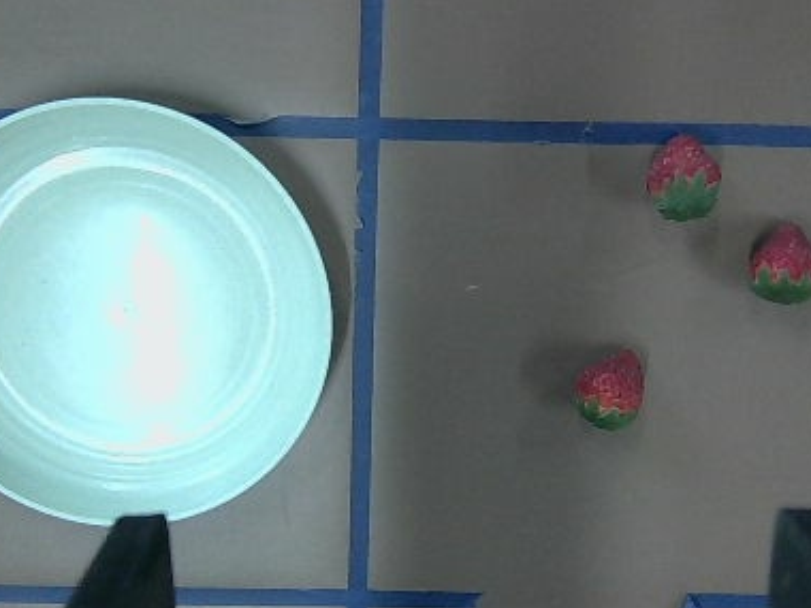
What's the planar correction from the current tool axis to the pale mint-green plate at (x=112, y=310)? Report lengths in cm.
14.9 left, then 3.0 down
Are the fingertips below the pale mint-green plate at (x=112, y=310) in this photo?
yes
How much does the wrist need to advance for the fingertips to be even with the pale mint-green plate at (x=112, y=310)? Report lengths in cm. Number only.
29.7
